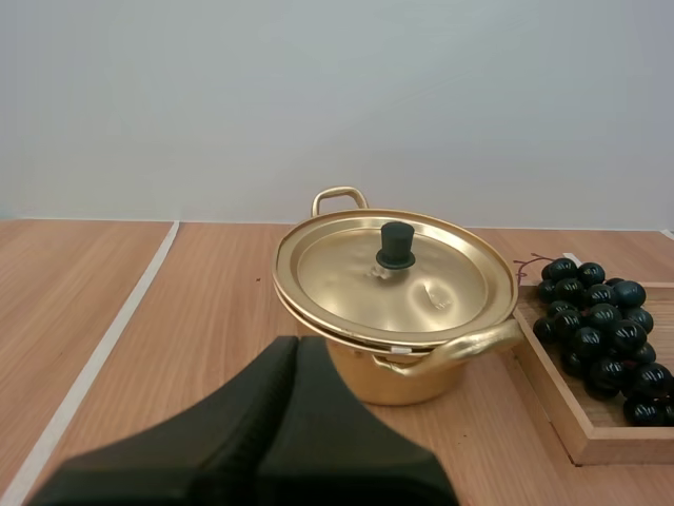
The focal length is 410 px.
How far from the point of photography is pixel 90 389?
0.274 meters

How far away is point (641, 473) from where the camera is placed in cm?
24.2

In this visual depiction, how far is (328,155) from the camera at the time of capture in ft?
1.484

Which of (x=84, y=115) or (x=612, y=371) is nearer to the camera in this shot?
(x=612, y=371)

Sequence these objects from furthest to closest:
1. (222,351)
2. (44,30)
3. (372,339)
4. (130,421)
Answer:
(44,30)
(222,351)
(130,421)
(372,339)

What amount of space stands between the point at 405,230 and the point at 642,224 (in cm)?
42.1

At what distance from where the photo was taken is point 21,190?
1.477 ft

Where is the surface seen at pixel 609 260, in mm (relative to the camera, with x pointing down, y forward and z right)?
(10, 456, 297)

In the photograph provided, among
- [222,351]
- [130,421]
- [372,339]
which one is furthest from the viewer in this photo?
[222,351]

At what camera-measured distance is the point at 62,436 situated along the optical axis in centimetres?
24.4

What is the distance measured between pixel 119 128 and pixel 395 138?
11.45 inches

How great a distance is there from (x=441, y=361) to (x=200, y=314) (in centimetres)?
21.9

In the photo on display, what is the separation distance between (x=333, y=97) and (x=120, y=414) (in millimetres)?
335

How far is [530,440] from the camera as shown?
0.844ft

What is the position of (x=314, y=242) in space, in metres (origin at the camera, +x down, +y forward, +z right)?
(-0.007, 0.322, -0.024)

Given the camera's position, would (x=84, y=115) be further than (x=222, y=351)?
Yes

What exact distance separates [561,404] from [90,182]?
49.5cm

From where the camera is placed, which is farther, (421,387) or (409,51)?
(409,51)

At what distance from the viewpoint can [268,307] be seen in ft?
1.175

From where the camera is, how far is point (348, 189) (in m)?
0.363

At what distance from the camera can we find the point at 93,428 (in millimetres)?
249

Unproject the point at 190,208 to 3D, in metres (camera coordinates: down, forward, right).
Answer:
(-0.051, 0.475, -0.179)

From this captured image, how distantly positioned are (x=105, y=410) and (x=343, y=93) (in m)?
0.344
